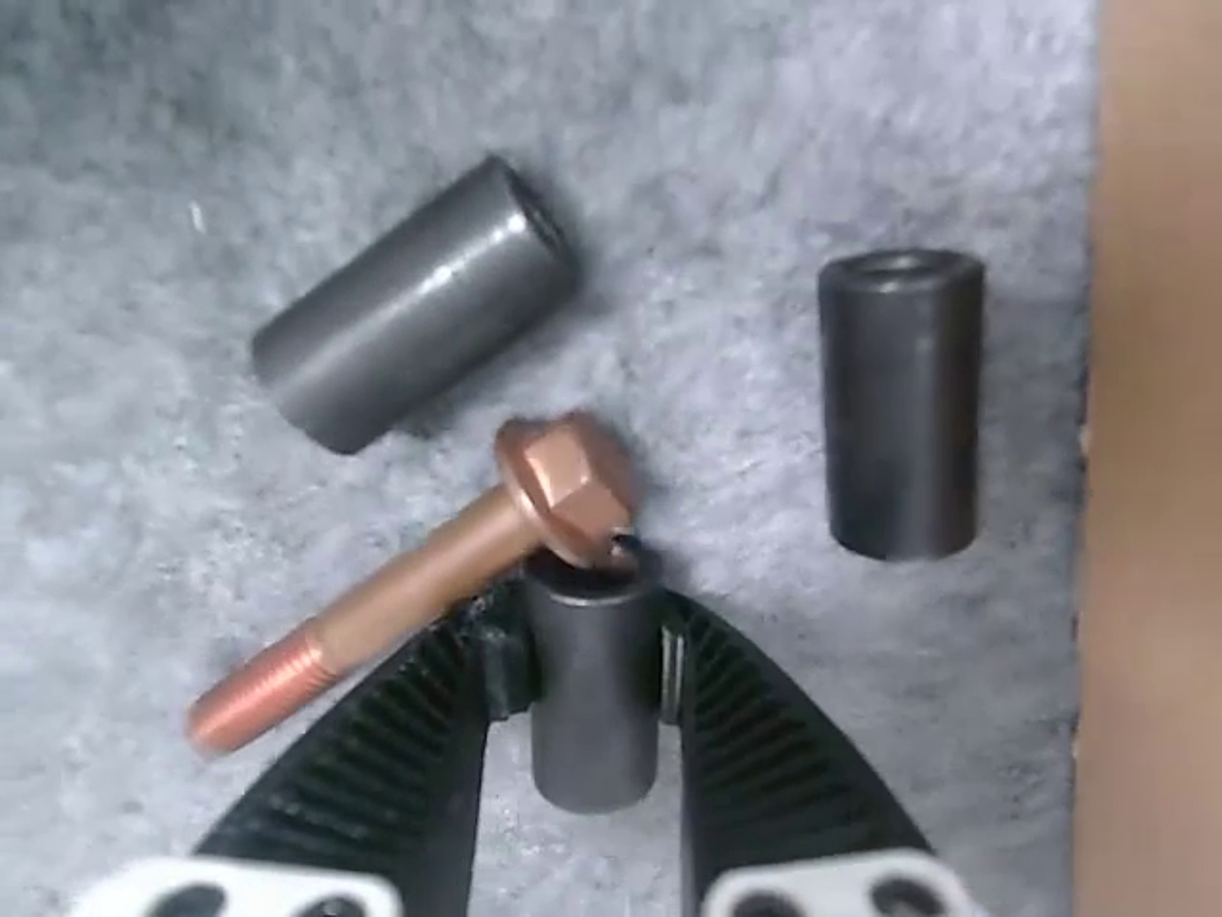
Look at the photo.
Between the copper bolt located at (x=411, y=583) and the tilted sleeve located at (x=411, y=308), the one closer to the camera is the tilted sleeve.
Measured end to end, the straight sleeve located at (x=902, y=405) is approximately 4 centimetres.
